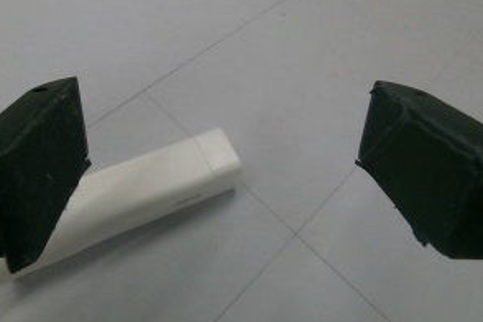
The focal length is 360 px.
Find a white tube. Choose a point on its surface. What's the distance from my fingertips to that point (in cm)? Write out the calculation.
Where the fingertips would meet: at (216, 117), depth ≈ 10.8 cm
White tube: at (124, 196), depth ≈ 11.9 cm
Forward = object depth - fingertip depth = 11.9 - 10.8 = 1.1 cm
Right of the fingertips ≈ -3.0 cm
Down from the fingertips ≈ 2.6 cm
Straight-line distance = √(forward² + right² + down²) = √(1.1² + (-3.0)² + 2.6²) = 4.1 cm
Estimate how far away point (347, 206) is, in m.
0.142
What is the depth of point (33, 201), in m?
0.075
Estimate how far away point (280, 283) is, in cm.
12.5
